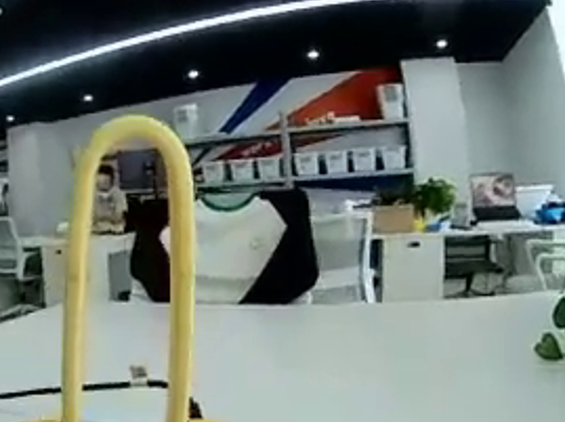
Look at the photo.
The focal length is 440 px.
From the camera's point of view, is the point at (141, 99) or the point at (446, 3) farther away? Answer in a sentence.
Between the point at (446, 3) and the point at (141, 99), the object deeper in the scene is the point at (141, 99).

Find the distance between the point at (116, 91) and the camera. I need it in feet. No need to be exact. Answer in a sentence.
From the look of it, the point at (116, 91) is 17 feet from the camera.

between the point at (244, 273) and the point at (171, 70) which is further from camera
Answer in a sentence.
Given the point at (244, 273) and the point at (171, 70), the farther one from the lens is the point at (171, 70).

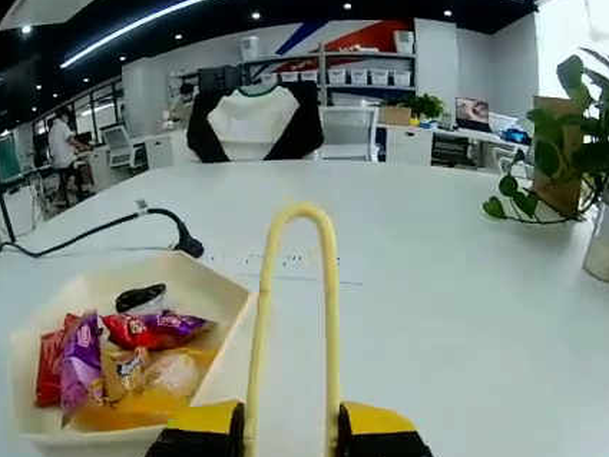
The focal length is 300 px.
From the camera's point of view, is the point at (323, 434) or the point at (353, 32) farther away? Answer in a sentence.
Between the point at (353, 32) and the point at (323, 434), the object deeper in the scene is the point at (353, 32).

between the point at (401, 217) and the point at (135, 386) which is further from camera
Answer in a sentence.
Given the point at (401, 217) and the point at (135, 386), the farther one from the lens is the point at (401, 217).

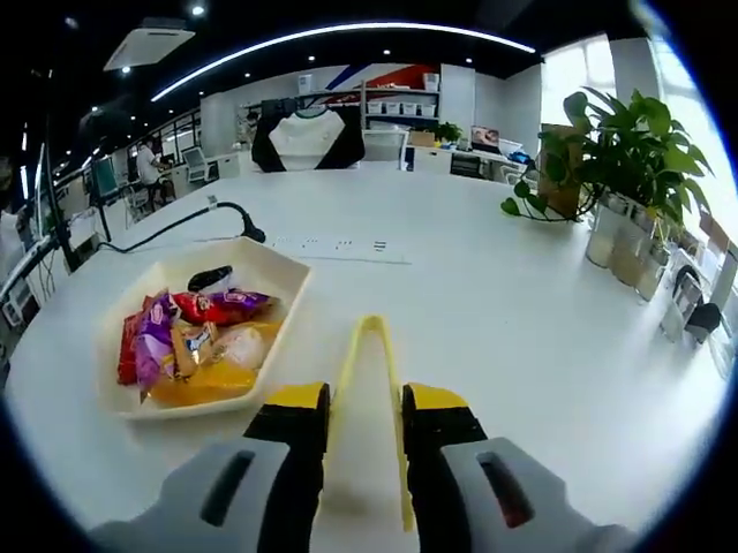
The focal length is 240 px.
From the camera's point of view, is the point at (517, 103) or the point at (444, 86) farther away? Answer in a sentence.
Between the point at (444, 86) and the point at (517, 103), the object deeper in the scene is the point at (444, 86).

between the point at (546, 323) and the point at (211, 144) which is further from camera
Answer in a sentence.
Given the point at (546, 323) and the point at (211, 144), the farther one from the lens is the point at (211, 144).

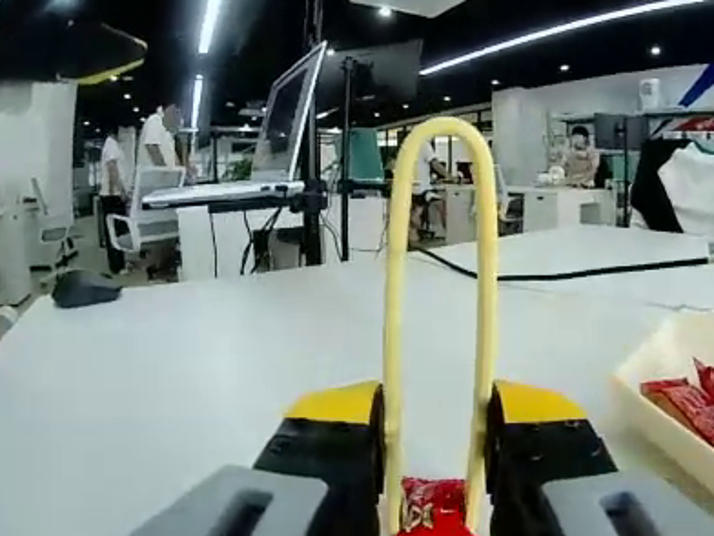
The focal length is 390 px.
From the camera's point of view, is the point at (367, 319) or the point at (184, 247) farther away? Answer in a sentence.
Between the point at (184, 247) and the point at (367, 319), the object deeper in the scene is the point at (184, 247).

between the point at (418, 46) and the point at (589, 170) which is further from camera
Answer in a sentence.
Given the point at (418, 46) and the point at (589, 170), the farther one from the lens is the point at (589, 170).

